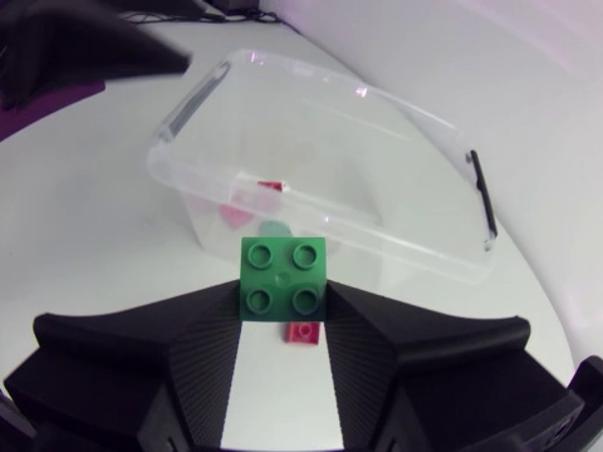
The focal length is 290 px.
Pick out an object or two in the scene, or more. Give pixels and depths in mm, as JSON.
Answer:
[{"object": "green brick", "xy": [283, 275], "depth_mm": 104}, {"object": "container", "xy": [310, 139], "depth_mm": 333}]

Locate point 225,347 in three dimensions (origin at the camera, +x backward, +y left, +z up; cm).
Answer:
(-8.1, 2.3, -3.8)

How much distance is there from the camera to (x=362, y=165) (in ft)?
1.141

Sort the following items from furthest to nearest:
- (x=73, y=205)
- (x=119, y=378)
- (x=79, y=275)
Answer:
(x=73, y=205)
(x=79, y=275)
(x=119, y=378)

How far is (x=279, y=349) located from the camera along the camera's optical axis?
0.290 metres

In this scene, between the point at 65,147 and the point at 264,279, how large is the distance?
0.461m

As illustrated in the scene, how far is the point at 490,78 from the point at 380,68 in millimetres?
276

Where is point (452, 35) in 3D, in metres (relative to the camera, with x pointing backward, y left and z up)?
(-0.412, -0.306, 0.368)

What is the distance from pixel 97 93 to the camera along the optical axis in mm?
411

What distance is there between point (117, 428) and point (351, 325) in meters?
0.060

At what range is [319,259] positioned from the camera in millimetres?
104

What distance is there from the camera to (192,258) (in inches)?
12.45

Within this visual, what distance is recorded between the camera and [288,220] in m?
0.180

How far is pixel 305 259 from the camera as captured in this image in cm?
10.7

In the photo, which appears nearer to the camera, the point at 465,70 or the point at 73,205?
the point at 73,205

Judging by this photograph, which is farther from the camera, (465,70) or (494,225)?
(465,70)

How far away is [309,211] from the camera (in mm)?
176

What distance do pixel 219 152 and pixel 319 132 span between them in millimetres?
119
